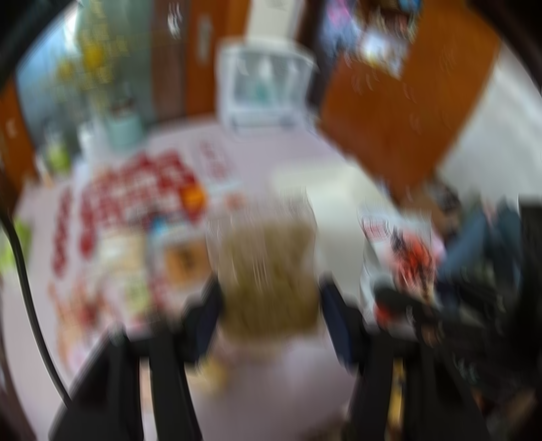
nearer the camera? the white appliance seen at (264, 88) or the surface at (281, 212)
the surface at (281, 212)
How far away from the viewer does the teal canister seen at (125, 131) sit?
roughly 43.4cm
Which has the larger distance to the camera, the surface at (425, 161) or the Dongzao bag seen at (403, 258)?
the surface at (425, 161)
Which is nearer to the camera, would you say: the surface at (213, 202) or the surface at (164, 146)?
the surface at (213, 202)
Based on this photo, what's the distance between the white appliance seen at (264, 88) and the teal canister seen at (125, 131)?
roughly 42.2cm
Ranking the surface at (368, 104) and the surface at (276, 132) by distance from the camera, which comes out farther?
the surface at (368, 104)
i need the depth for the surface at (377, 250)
roughly 14.1cm
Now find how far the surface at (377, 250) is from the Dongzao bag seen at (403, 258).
roughly 2.3cm
